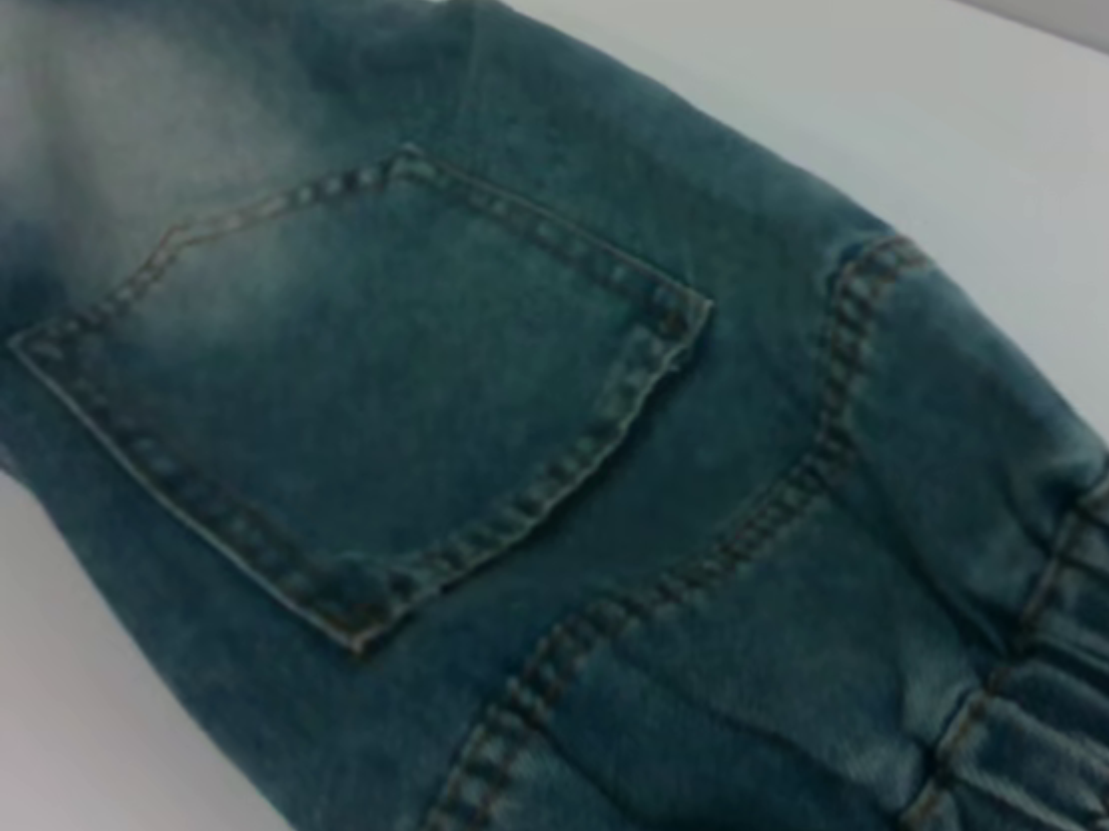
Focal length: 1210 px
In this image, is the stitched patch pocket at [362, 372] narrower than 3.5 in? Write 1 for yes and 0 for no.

0

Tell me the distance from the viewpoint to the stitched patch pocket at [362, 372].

11.5 in.

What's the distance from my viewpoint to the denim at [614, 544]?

10.4 in.

